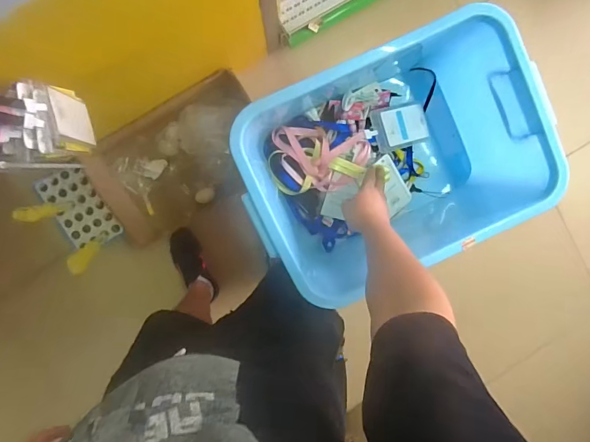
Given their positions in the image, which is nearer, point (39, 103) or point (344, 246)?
point (39, 103)

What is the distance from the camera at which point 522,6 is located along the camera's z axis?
4.442ft

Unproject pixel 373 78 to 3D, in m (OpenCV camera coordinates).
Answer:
(0.161, -0.293, 0.769)

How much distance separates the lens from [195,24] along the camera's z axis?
920 mm

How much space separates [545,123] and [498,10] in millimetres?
186

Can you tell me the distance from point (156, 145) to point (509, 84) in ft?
3.48

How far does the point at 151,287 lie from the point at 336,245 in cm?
135.6

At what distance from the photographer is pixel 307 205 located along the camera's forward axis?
2.706ft

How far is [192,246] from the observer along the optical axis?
1322 millimetres

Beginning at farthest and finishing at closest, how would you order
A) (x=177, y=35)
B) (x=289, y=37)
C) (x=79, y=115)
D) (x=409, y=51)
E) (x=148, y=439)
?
1. (x=289, y=37)
2. (x=177, y=35)
3. (x=409, y=51)
4. (x=79, y=115)
5. (x=148, y=439)

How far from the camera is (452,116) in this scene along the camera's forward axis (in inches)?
32.04

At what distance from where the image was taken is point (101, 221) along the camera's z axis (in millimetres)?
1184

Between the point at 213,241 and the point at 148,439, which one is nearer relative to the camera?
the point at 148,439

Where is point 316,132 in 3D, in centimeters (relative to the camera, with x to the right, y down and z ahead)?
(4.5, -17.9, 76.5)

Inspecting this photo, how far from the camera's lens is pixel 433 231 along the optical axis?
87.7 centimetres

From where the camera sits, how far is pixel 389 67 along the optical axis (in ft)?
2.52

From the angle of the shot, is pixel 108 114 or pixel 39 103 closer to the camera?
pixel 39 103

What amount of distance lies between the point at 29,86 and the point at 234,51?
601mm

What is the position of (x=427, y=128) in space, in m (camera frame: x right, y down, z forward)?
(0.294, -0.207, 0.828)

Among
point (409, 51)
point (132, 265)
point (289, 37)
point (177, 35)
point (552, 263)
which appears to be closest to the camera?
point (409, 51)

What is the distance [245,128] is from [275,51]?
0.74 metres

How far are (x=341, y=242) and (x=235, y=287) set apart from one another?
58.4cm

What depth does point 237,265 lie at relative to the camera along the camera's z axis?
1326mm
